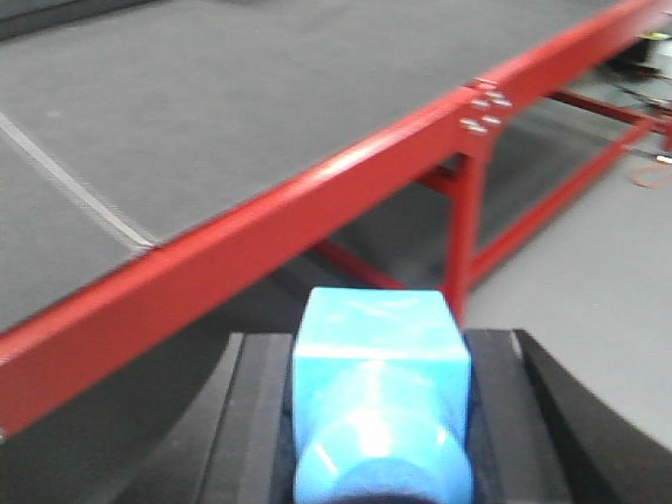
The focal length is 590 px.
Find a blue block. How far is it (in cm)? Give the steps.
Position in the image: (380, 356)
Opposite edges: (294, 402), (466, 402)
Span in pixels = 466 − 294 = 172 px
True span ≈ 3.0 cm
Distance from the camera = focal length × true span ÷ span in pixels = 590 × 3.0 ÷ 172 = 10.3 cm
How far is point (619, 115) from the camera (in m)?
2.23
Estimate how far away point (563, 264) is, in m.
1.75
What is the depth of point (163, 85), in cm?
103.6
